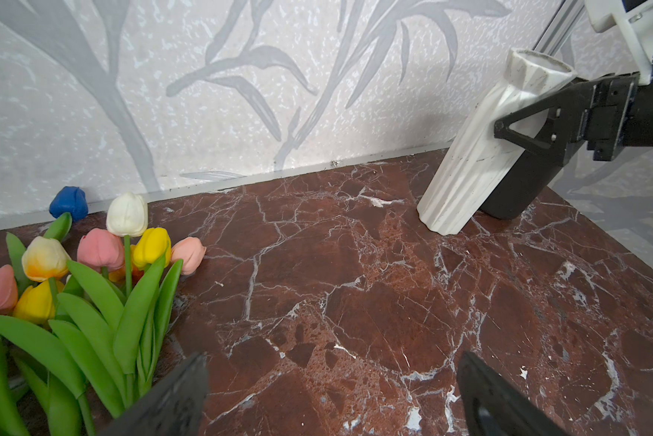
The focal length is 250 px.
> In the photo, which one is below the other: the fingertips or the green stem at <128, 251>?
the fingertips
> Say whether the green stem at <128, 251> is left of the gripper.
yes
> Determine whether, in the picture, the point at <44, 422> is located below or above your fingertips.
below
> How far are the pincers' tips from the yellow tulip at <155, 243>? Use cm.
26.0 cm
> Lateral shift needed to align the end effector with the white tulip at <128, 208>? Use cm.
21.2 cm to the left
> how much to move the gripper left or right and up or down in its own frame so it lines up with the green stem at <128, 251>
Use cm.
20.8 cm to the left and 5.3 cm down
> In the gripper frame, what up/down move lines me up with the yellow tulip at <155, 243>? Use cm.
5.2 cm down
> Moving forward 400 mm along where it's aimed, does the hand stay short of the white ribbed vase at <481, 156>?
no
